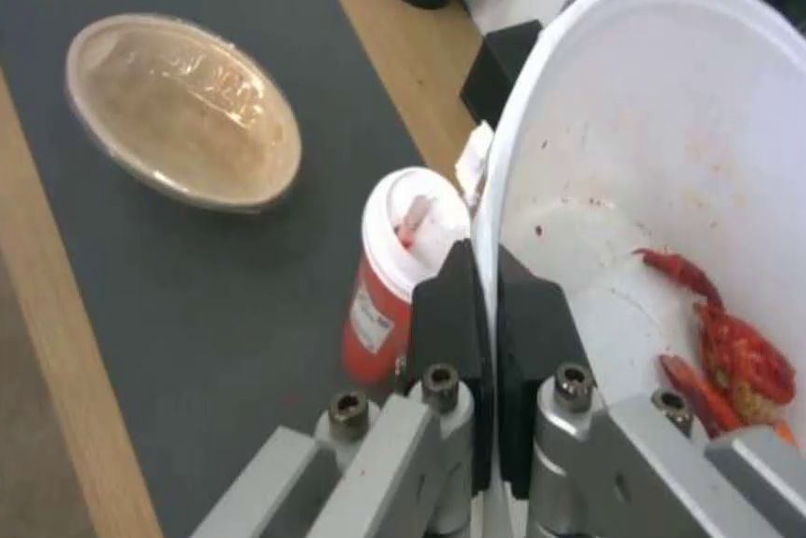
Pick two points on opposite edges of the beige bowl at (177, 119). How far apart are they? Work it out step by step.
True size ≈ 15.1 cm
Edge pixels: (144, 182), (221, 39)
Size in the image = √((221 - 144)² + (182 - 39)²) = 162 px
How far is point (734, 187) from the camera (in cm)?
20.0
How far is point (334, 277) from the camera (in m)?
0.51
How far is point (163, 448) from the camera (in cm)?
38.2
